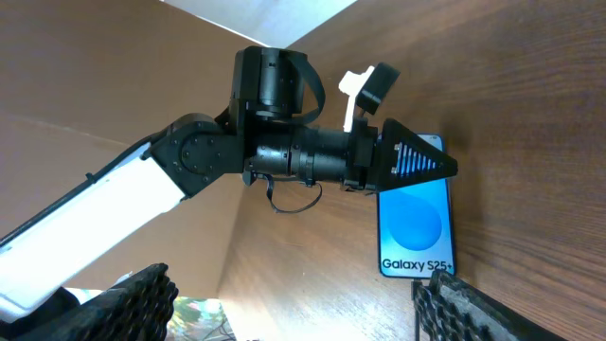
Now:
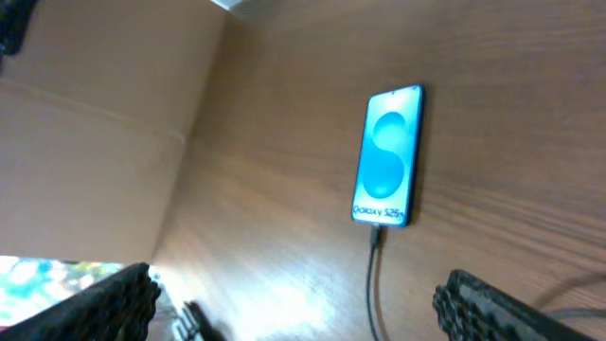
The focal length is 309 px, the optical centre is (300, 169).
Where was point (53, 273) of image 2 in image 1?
hidden
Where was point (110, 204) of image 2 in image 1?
[180, 240]
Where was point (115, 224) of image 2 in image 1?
[185, 259]
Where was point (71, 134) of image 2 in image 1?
hidden
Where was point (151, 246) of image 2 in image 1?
[217, 280]
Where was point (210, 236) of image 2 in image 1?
[270, 274]
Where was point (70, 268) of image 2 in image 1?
hidden
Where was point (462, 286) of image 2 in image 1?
on the gripper
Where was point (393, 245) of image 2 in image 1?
hidden
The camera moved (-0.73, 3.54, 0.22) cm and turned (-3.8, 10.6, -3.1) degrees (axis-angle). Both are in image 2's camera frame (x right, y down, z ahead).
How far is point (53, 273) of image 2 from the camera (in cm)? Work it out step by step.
Match in image 1: hidden, so can't triangulate
Estimated depth ~ 202.6 cm
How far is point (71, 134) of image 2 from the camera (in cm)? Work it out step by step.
Match in image 1: hidden, so can't triangulate
Estimated depth ~ 76.5 cm
